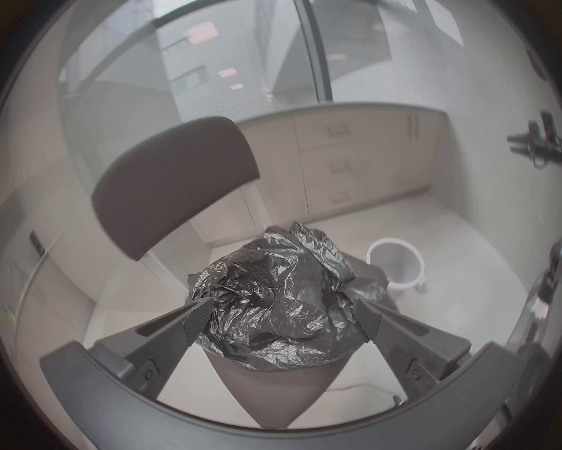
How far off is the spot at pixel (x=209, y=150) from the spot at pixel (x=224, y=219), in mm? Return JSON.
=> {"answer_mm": 702}
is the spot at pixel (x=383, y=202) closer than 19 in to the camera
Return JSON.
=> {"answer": false}
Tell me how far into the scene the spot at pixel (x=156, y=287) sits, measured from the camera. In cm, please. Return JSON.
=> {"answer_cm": 59}
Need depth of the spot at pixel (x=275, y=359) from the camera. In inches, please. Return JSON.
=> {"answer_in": 7}
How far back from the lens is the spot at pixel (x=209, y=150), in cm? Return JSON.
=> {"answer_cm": 30}
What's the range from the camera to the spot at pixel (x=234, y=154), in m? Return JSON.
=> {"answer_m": 0.35}
